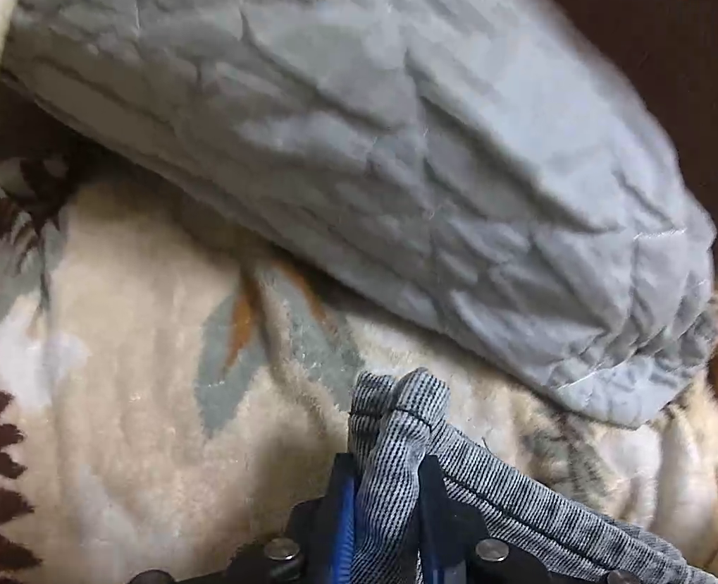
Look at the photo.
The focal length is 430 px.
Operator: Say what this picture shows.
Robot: A gripper is pinching a piece of dark-and-white striped fabric above a leaf-patterned cream blanket, with a wrinkled grey quilted cover nearby.
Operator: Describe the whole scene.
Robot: A soft cream blanket with green, brown and orange leaf shapes is spread out, and a crumpled grey quilted cover lies across the upper part of the view. At the bottom, a black and blue gripper holds a folded piece of striped cloth that stretches off to the right. A dark brown area shows in the top right corner.
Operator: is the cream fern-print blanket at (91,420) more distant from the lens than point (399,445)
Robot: Yep.
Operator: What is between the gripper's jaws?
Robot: A piece of striped fabric
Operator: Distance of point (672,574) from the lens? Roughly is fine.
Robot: 105 millimeters.
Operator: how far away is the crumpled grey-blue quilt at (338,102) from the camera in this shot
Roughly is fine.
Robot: 139 millimeters.
